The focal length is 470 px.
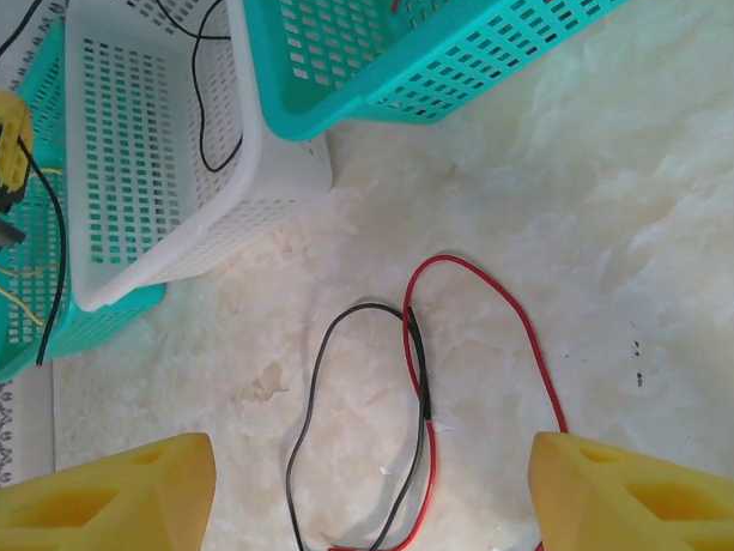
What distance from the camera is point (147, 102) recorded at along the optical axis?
1.612 feet

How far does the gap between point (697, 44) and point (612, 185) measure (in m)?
0.069

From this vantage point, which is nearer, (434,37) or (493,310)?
(434,37)

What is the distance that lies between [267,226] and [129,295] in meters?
0.193

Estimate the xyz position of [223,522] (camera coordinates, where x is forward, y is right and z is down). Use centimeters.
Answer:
(40.6, -12.5, 21.5)

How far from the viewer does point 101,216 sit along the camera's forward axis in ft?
1.393

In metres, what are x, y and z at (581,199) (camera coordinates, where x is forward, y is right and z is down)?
(0.238, 0.109, -0.039)

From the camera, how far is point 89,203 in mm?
422

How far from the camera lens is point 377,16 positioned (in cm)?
32.2

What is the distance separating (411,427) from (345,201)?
16.4 centimetres

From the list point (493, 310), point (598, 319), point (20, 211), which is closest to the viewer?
point (598, 319)

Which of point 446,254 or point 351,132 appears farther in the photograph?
point 351,132

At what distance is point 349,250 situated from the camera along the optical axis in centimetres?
33.9

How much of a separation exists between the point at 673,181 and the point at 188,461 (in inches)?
8.98

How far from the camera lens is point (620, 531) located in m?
0.062

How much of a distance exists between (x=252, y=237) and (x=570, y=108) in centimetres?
25.1

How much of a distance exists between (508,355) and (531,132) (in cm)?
12.3

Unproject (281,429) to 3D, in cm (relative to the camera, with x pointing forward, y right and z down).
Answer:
(36.8, -6.7, 12.1)

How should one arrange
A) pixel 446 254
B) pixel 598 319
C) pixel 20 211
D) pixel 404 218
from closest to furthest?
pixel 598 319
pixel 446 254
pixel 404 218
pixel 20 211

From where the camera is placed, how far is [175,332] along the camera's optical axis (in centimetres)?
48.8

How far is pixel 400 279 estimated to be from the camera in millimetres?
307

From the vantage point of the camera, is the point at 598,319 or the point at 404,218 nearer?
the point at 598,319

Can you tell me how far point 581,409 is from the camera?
0.229m
